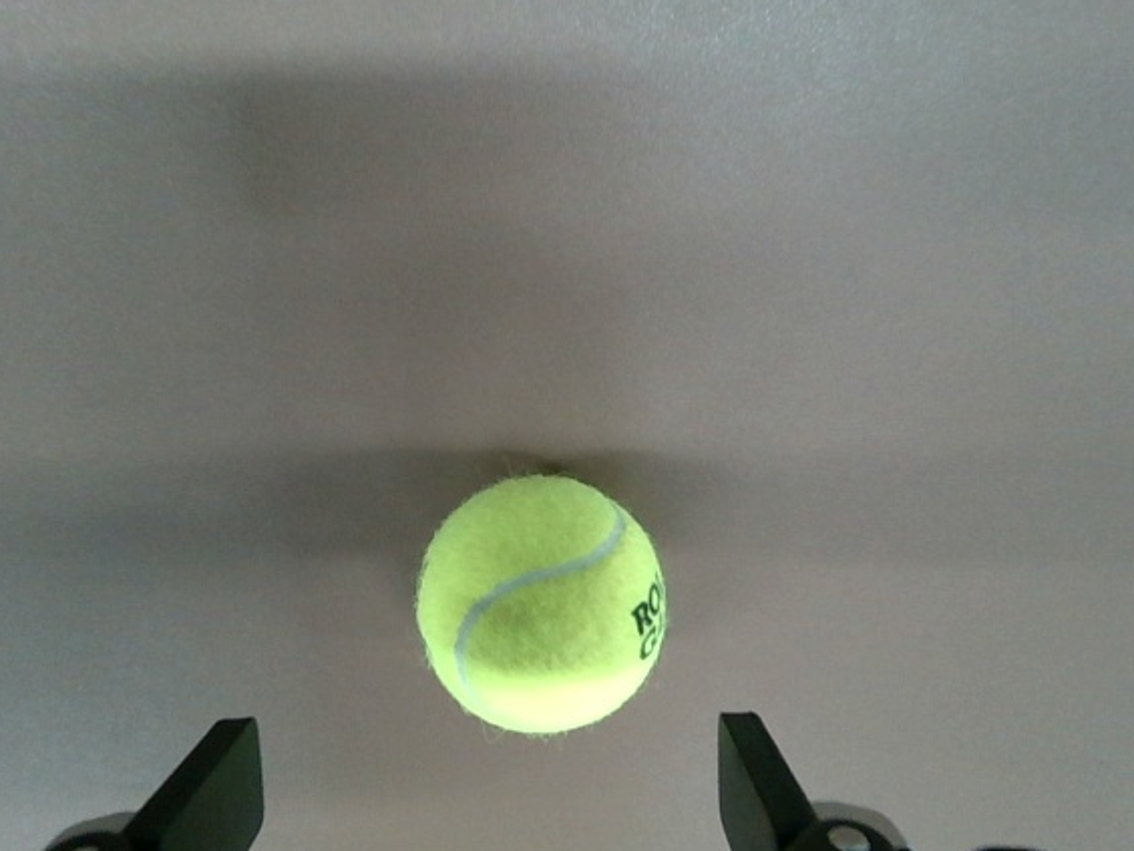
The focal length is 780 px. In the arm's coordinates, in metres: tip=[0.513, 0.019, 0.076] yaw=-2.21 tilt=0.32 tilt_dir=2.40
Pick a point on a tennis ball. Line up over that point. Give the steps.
Tennis ball: at (539, 592)
Spot straight below the gripper: (498, 651)
Offset right in the image ~ 0.010 m
Offset up in the image ~ 0.012 m
Image right, in the arm's axes = (cos(yaw), sin(yaw)) = (cos(-2.21), sin(-2.21)) = (-0.597, -0.803)
Image up, in the arm's axes = (-sin(yaw), cos(yaw)) = (0.803, -0.597)
Move = offset right * image right + offset up * image up = 0.010 * (-0.597, -0.803) + 0.012 * (0.803, -0.597) = (0.004, -0.015) m
New position = tip + move = (0.513, 0.019) + (0.004, -0.015) = (0.517, 0.004) m
Distance to move = sqrt(0.004**2 + (-0.015)**2) = 0.016 m
Already lined up (within 0.02 m)? 0.016 < 0.02, so yes
